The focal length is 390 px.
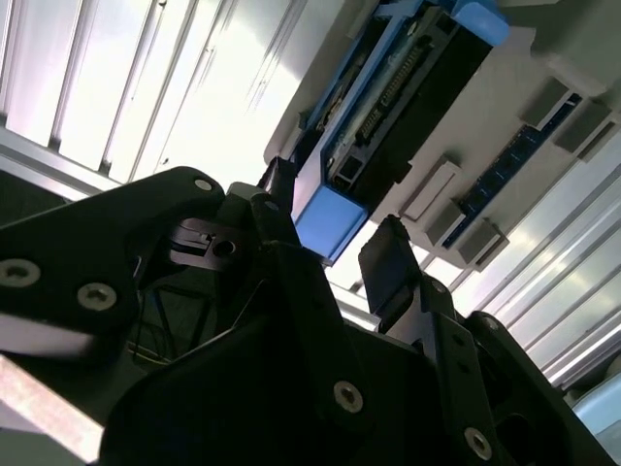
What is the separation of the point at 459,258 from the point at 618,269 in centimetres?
15.8

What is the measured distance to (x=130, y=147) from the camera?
0.300 meters

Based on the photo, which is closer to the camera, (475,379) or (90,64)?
(475,379)

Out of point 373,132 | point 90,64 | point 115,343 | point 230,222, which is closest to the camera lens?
point 115,343

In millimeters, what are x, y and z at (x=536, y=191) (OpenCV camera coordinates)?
(184, -32, 308)

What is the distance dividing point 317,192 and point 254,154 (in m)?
0.172

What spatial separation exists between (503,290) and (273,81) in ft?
0.931

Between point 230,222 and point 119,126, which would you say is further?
point 119,126

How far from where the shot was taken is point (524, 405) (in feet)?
0.309

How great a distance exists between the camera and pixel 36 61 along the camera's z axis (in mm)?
269

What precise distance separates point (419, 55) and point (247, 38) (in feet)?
0.571

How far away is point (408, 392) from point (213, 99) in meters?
0.257

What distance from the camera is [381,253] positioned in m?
0.144

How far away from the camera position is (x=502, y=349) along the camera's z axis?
0.348 ft

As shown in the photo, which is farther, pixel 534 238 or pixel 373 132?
pixel 534 238

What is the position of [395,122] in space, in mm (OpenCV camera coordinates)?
(30, -38, 134)

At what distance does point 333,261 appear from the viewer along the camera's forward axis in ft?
0.513

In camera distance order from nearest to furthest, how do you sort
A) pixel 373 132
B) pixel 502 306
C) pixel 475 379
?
pixel 475 379 < pixel 373 132 < pixel 502 306

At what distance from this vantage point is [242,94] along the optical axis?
0.280m

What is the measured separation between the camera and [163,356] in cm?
139.7

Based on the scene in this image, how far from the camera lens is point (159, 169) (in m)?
0.310

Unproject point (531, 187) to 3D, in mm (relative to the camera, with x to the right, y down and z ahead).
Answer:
(178, -35, 306)
